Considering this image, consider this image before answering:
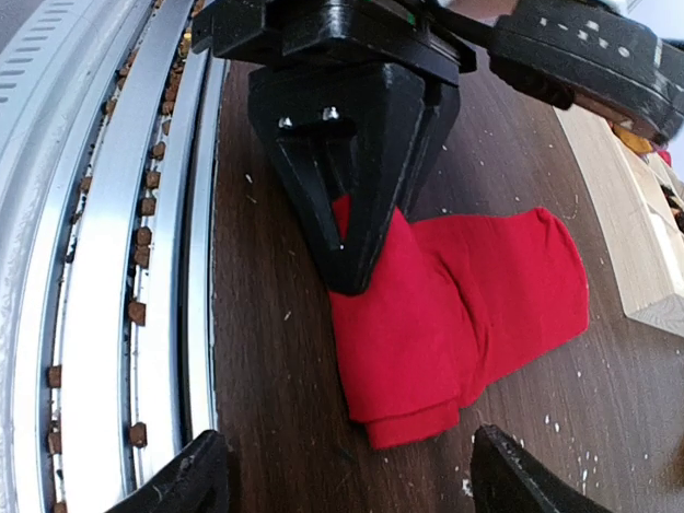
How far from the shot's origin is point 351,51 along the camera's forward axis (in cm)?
8.4

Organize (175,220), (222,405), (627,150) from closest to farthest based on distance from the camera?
(222,405) < (175,220) < (627,150)

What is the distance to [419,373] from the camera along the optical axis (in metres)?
0.12

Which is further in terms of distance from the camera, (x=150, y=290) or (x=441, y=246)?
(x=441, y=246)

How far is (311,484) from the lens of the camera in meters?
0.11

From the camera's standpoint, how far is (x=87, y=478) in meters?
0.08

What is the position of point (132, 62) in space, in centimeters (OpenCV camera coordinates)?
(-11.6, -10.6, 16.4)

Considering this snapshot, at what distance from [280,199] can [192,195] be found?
1.52 inches

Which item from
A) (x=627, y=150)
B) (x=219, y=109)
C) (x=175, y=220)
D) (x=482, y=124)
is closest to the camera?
(x=175, y=220)

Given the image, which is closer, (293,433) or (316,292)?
(293,433)

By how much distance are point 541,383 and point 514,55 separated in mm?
164

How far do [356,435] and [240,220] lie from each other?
9.5 cm

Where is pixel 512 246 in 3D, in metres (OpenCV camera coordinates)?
(0.095, -0.005, 0.193)

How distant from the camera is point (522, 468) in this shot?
6.7cm

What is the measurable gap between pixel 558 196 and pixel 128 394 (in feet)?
1.01

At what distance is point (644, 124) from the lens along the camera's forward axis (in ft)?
0.20

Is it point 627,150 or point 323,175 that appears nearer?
point 323,175

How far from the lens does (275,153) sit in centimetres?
13.3

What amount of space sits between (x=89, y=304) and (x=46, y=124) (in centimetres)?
9.3

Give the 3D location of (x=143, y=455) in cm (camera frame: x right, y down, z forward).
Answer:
(-6.3, 6.4, 9.6)

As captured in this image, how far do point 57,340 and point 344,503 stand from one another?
11.5cm

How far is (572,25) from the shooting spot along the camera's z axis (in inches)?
2.43

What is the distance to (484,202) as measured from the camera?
215 mm
